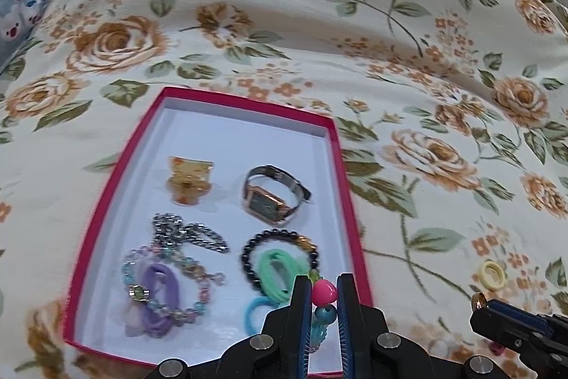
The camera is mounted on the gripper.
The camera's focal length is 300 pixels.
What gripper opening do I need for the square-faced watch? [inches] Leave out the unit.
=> 2.3
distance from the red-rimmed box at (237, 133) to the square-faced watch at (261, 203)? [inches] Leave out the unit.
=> 4.5
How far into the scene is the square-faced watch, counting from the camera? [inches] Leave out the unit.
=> 10.0
